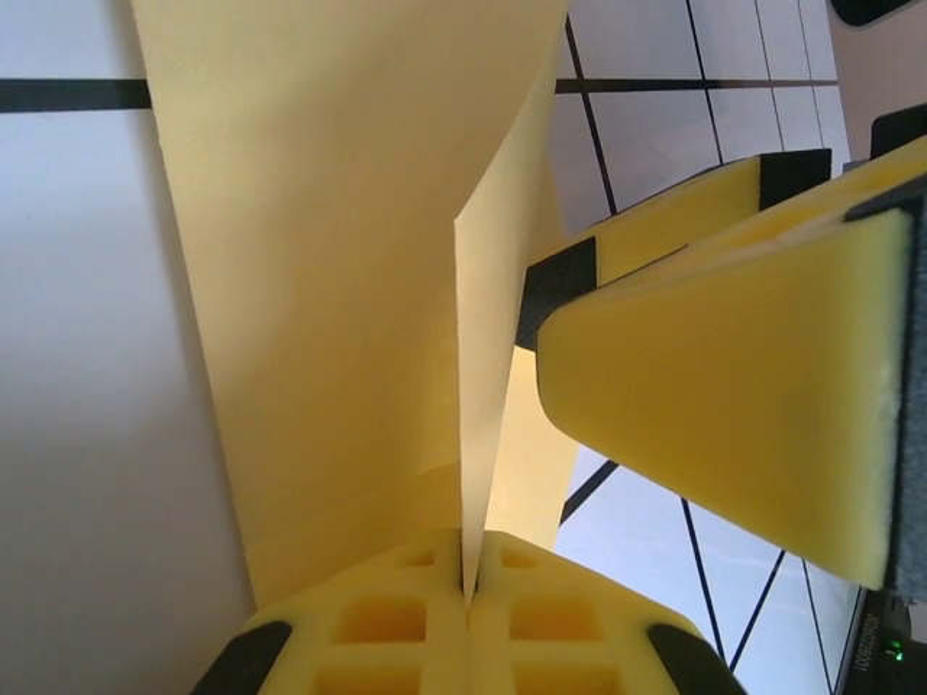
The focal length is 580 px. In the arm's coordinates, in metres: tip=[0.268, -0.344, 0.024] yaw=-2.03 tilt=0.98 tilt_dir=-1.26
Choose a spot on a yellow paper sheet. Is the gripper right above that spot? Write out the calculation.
Yellow paper sheet: at (333, 131)
Spot straight below the gripper: (409, 548)
Gap right in the image ~ -0.020 m
Gap up in the image ~ 0.073 m
Image right, in the arm's axes = (cos(yaw), sin(yaw)) = (cos(-2.03), sin(-2.03)) = (-0.443, -0.896)
Image up, in the arm's axes = (-sin(yaw), cos(yaw)) = (0.896, -0.443)
Move = gap right * image right + gap up * image up = -0.020 * (-0.443, -0.896) + 0.073 * (0.896, -0.443) = (0.074, -0.014) m
Goal = tip + move = (0.268, -0.344) + (0.074, -0.014) = (0.342, -0.358) m
Length of the move = sqrt(0.074**2 + (-0.014)**2) = 0.075 m
Lined up (within 0.02 m)? 0.075 >= 0.02, so no
